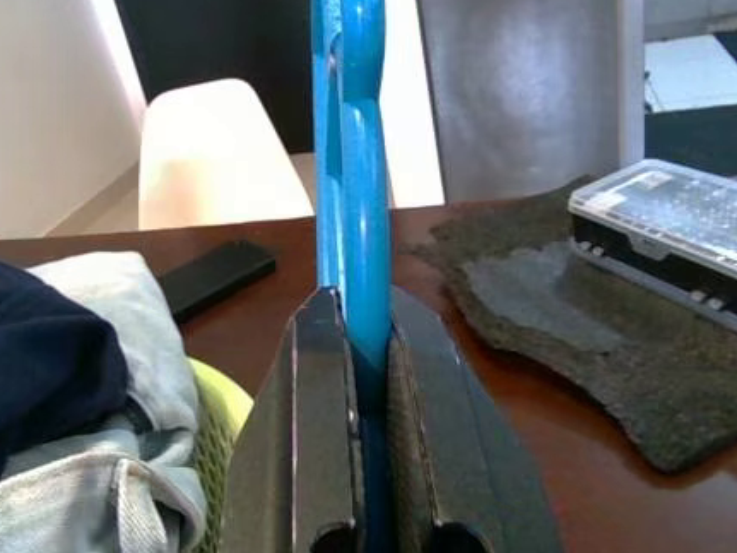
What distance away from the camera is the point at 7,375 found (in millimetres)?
227

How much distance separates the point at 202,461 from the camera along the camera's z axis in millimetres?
328

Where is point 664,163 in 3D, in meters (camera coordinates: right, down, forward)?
(0.213, -0.082, 0.510)

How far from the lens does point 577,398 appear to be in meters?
0.41

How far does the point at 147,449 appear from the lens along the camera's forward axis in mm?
298

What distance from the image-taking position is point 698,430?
36.9 cm

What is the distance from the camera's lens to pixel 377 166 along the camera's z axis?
88 millimetres

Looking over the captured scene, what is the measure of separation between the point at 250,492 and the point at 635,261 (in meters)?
0.43

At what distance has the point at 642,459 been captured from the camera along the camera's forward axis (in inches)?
14.52

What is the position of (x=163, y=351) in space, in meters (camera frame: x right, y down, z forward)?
(-0.100, 0.037, 0.332)

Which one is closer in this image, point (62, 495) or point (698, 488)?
point (62, 495)

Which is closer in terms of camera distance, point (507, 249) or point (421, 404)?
point (421, 404)

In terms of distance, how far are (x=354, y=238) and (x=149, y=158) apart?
112.6 cm

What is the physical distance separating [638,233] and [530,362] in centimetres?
10.6

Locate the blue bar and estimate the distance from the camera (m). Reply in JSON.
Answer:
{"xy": [359, 74], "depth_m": 0.089}

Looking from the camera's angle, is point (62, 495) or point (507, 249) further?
point (507, 249)

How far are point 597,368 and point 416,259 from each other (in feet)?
0.65

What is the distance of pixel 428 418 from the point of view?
0.08 metres
